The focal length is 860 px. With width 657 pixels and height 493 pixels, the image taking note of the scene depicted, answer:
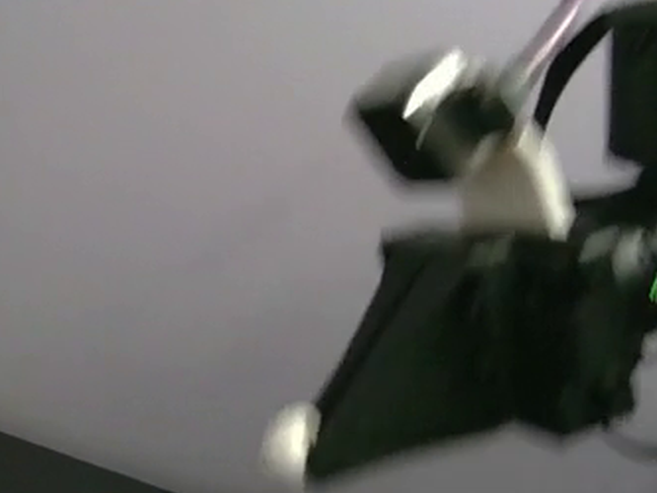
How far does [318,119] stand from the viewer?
2.635ft

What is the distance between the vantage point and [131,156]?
84.6 cm

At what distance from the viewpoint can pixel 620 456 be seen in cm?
78.5

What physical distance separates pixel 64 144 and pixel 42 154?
2.8 centimetres

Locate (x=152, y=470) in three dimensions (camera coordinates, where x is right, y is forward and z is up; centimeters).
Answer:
(-18.7, 88.4, -23.8)

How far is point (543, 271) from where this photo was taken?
0.977ft

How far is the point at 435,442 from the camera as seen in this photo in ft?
0.990

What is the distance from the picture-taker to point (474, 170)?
12.29 inches

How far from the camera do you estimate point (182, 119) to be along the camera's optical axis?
830 mm

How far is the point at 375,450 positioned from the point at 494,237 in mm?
82

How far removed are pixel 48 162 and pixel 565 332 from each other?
692 mm

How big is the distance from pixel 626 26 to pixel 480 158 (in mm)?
76

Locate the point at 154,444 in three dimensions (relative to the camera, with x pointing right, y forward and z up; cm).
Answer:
(-18.4, 87.9, -20.9)

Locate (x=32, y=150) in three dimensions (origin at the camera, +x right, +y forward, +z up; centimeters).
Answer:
(-30.9, 86.9, 10.1)

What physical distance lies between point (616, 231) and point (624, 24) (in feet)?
0.268

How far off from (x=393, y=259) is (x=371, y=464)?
0.247 ft

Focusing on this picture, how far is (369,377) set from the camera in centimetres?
29.4

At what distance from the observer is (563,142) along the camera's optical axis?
771 mm
